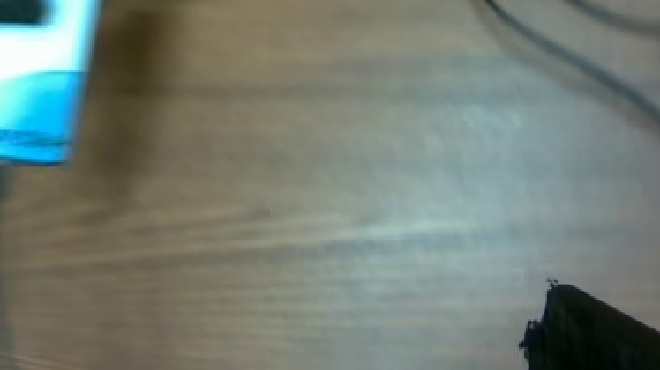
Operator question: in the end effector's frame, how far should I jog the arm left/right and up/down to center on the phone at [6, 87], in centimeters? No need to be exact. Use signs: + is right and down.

(-14, 5)

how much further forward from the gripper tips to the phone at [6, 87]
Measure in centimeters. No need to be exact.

22

